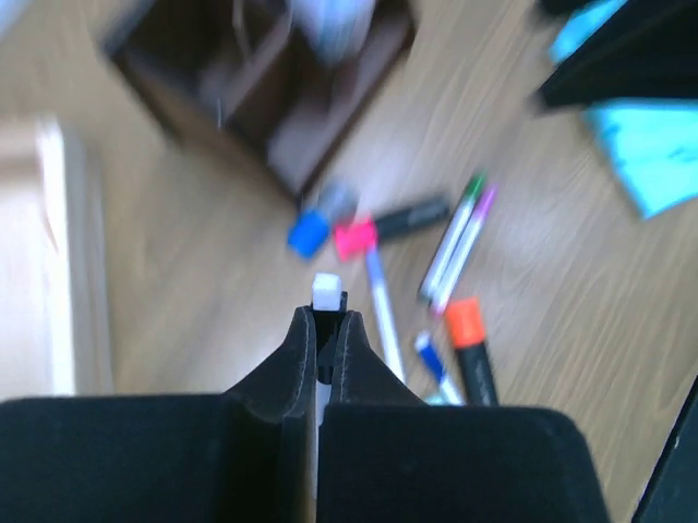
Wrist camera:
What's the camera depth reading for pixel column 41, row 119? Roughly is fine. 377 millimetres.
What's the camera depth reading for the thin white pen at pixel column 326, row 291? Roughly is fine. 135 millimetres.
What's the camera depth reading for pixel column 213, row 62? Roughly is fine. 333 millimetres.
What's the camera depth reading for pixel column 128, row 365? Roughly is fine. 354 millimetres.
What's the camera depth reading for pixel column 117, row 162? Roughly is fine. 375 millimetres.
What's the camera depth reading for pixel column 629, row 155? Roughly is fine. 382 millimetres.
